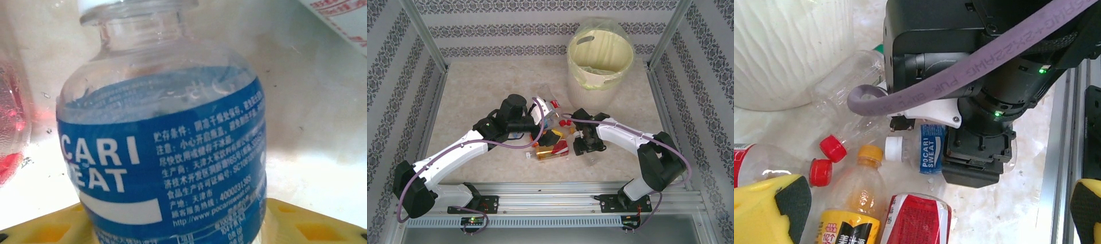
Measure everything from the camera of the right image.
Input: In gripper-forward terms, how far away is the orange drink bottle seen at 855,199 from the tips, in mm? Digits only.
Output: 126
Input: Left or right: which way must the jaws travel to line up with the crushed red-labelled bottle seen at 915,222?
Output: left
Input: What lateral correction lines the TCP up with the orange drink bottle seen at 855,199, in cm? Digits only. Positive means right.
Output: -8.7
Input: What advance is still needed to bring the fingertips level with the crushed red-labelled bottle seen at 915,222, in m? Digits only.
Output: 0.102
